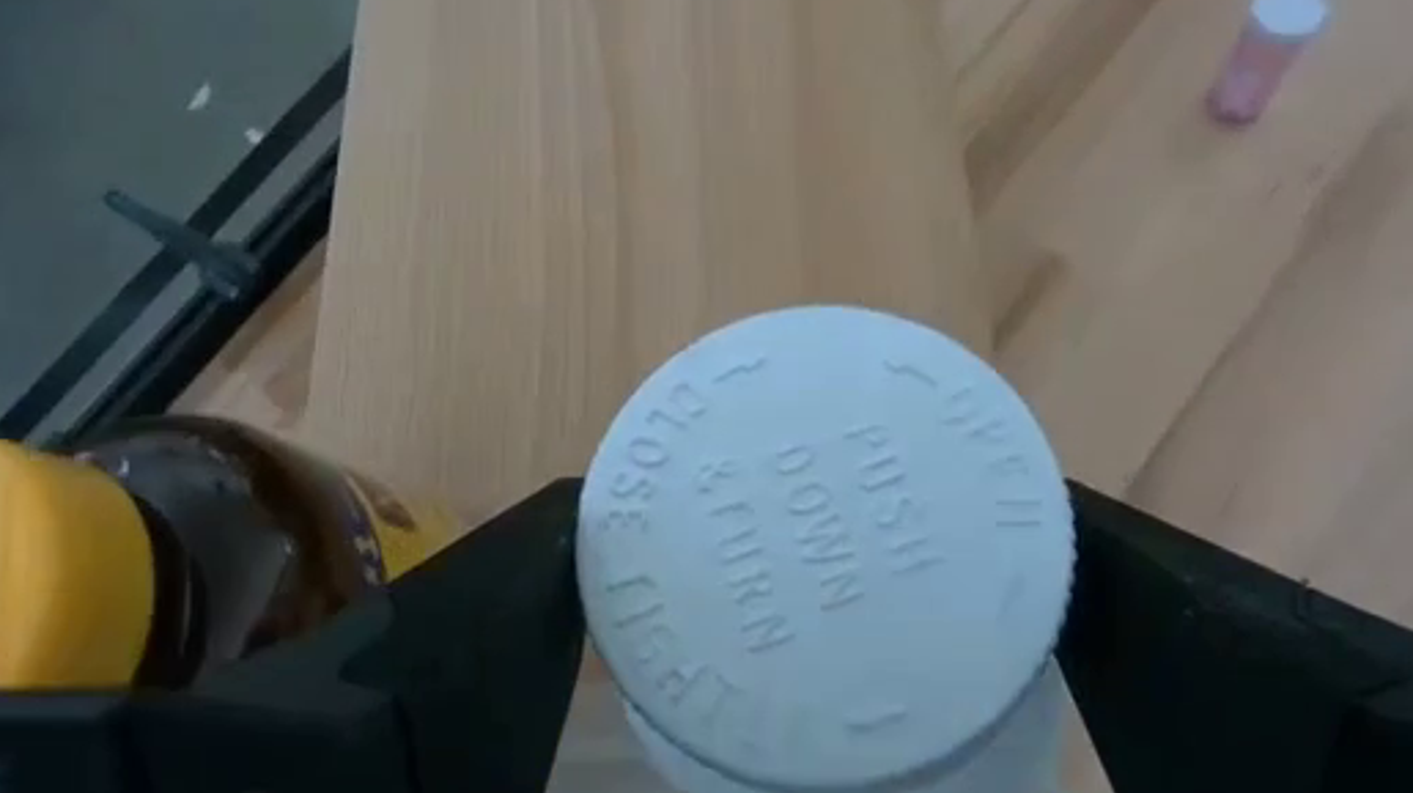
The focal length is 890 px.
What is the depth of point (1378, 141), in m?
0.38
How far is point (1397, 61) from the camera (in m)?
0.38
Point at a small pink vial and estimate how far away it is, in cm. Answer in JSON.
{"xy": [1290, 9], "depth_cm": 33.3}
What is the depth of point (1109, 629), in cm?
8.7
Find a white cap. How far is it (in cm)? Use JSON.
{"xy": [827, 522], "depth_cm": 8.9}
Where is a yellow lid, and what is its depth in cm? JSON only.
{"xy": [4, 558], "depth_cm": 10.2}
